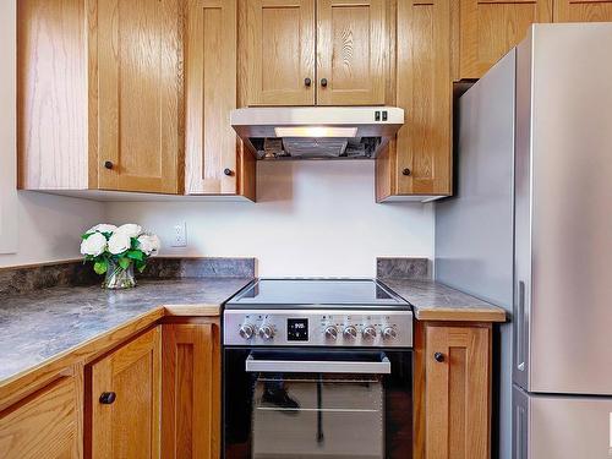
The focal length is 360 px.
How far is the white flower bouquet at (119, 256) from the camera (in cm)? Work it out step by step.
Edges: (79, 250), (159, 250)
Actual size ≈ 33.7 cm
Size in the image = 159 - 79 = 80 px
Depth = focal length × actual size / size in the image = 360 × 33.7 / 80 = 151.7 cm
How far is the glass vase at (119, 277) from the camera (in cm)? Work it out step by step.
Edges: (103, 282), (136, 282)
Actual size ≈ 14.3 cm
Size in the image = 136 - 103 = 33 px
Depth = focal length × actual size / size in the image = 360 × 14.3 / 33 = 156.0 cm
